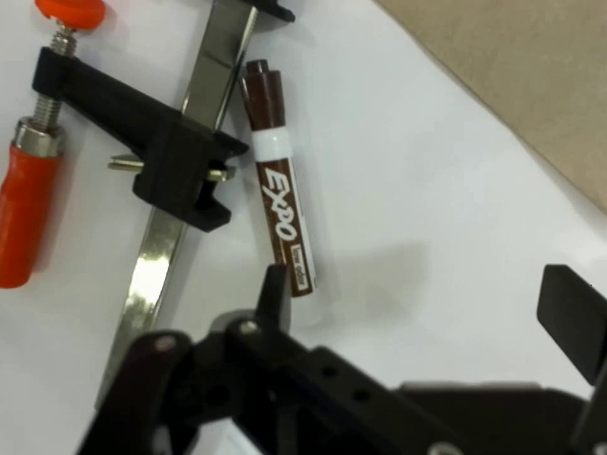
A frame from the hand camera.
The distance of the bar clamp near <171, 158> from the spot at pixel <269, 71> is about 5.3cm.
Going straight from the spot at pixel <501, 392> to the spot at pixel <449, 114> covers 12.6cm.
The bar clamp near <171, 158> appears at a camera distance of 19.2cm.
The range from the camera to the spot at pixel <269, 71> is 18.9cm.
